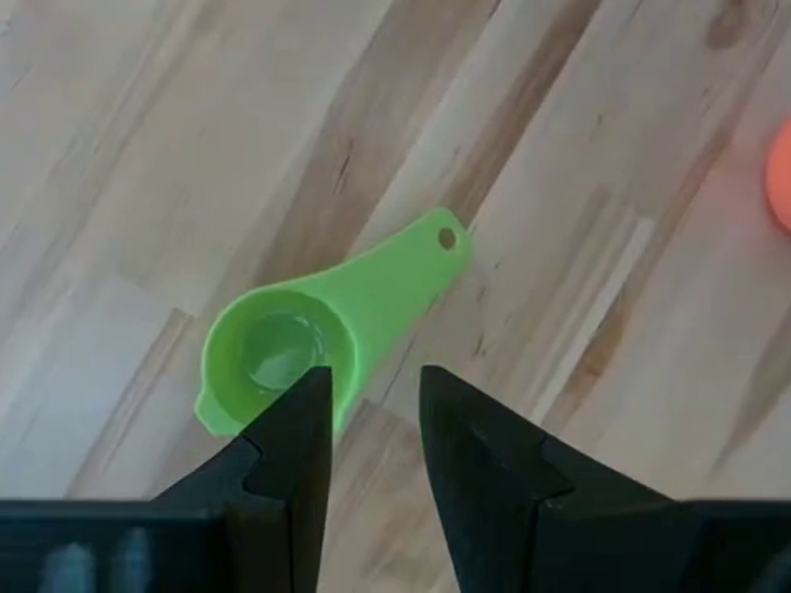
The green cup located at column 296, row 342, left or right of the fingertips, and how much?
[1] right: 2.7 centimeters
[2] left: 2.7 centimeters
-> 2
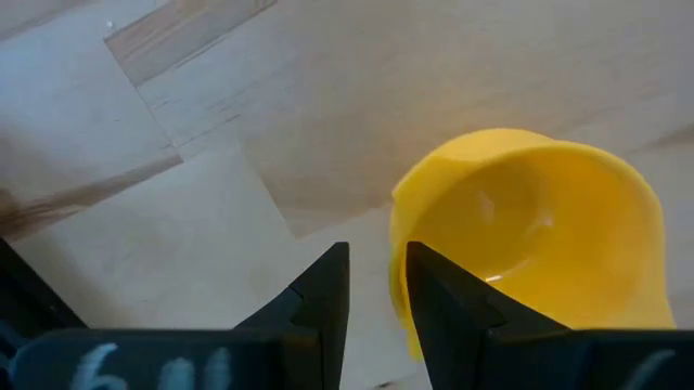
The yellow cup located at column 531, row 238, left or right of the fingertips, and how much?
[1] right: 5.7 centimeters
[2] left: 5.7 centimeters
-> 1
